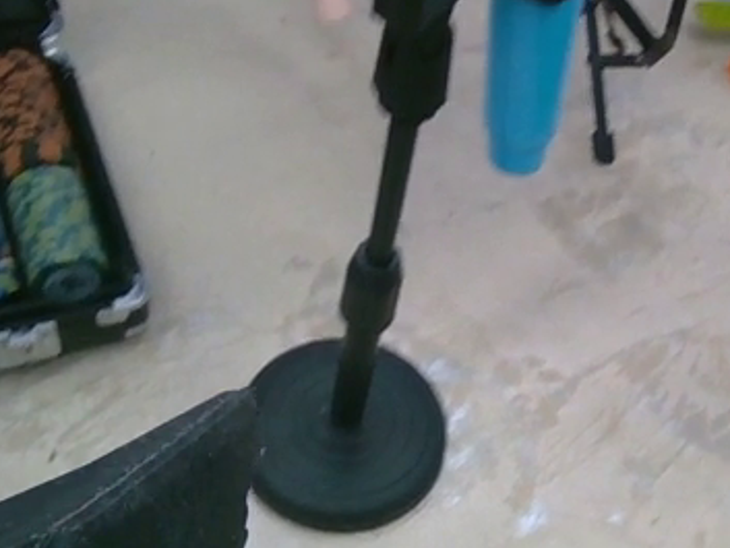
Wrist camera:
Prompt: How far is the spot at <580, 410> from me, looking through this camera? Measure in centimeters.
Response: From where the picture was taken, the spot at <580, 410> is about 51.0 centimeters away.

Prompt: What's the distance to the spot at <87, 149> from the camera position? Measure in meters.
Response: The distance between the lens and the spot at <87, 149> is 0.548 meters.

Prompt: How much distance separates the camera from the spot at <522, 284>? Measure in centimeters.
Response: From where the picture was taken, the spot at <522, 284> is about 56.7 centimeters away.

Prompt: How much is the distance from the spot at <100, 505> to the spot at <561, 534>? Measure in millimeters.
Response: The direct distance between the spot at <100, 505> and the spot at <561, 534> works out to 399 millimeters.

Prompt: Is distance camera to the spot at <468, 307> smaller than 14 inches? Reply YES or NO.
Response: NO.

